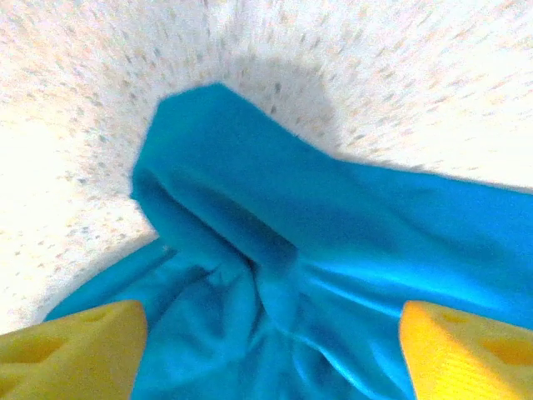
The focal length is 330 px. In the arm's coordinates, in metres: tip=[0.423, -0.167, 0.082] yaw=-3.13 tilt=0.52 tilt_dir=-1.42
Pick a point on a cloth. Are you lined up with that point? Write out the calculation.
Cloth: pixel (280, 272)
Where the gripper would land: (281, 281)
Gap right in the image: about 0.000 m
Gap up in the image: about 0.004 m
Image right, in the arm's axes = (cos(yaw), sin(yaw)) = (cos(-3.13), sin(-3.13)) = (-1.000, -0.012)
Image up, in the arm's axes = (-sin(yaw), cos(yaw)) = (0.012, -1.000)
Move = gap right * image right + gap up * image up = 0.000 * (-1.000, -0.012) + 0.004 * (0.012, -1.000) = (0.000, -0.004) m
Goal = tip + move = (0.423, -0.167) + (0.000, -0.004) = (0.423, -0.171) m
Distance to move = sqrt(0.000^2 + (-0.004)^2) = 0.004 m
Lined up (within 0.02 m)? 0.004 < 0.02, so yes
